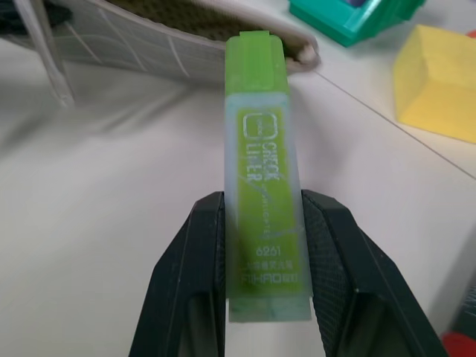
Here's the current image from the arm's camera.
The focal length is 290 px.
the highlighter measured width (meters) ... 0.022
